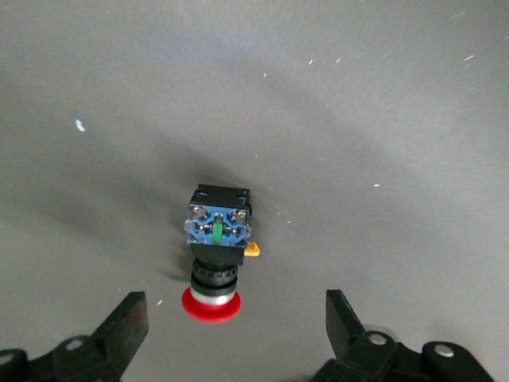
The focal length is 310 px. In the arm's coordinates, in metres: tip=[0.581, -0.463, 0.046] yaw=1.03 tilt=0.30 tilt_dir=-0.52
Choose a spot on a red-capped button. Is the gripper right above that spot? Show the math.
Red-capped button: at (216, 250)
Where the gripper would land: (240, 273)
Error right in the picture ~ -0.012 m
Error up in the picture ~ 0.024 m
Picture right, in the arm's axes = (cos(yaw), sin(yaw)) = (cos(1.03), sin(1.03)) = (0.515, 0.857)
Picture up, in the arm's axes = (-sin(yaw), cos(yaw)) = (-0.857, 0.515)
Move = error right * picture right + error up * picture up = -0.012 * (0.515, 0.857) + 0.024 * (-0.857, 0.515) = (-0.027, 0.002) m
New position = tip + move = (0.581, -0.463) + (-0.027, 0.002) = (0.554, -0.461) m
Length of the move = sqrt((-0.027)**2 + 0.002**2) = 0.027 m
Lined up (within 0.02 m)? 0.027 >= 0.02, so no
